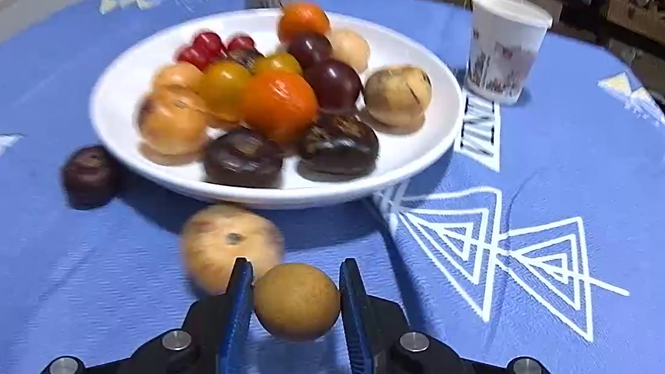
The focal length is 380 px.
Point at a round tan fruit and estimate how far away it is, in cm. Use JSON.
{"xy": [296, 300], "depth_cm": 10.9}
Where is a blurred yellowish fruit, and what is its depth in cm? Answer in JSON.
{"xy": [230, 244], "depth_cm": 15.1}
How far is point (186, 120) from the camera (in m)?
0.202
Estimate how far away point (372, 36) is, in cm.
32.2
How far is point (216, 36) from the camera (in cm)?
30.3
